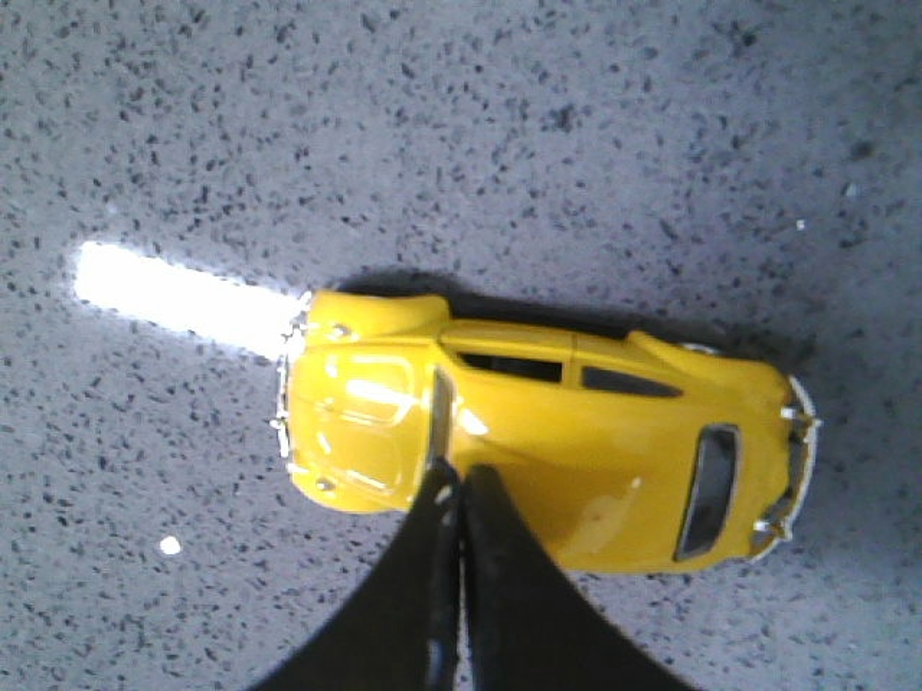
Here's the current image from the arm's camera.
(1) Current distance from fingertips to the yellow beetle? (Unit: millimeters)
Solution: 19 mm
